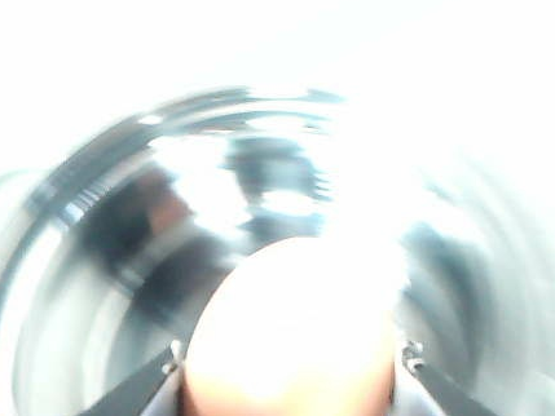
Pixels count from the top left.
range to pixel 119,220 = 0.273 metres
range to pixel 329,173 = 0.284 metres
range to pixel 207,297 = 0.309 metres
